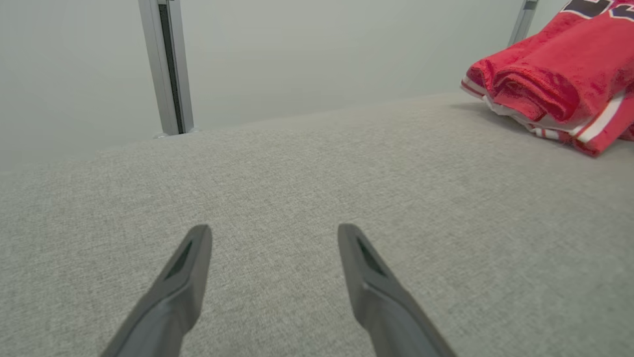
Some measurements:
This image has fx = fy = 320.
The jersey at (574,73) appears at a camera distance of 337 mm.
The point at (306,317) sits 132 mm from the camera.
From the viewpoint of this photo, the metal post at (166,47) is 581 mm away.
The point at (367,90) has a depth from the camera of 858 mm.
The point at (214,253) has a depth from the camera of 158 mm.
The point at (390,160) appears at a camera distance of 270 mm.
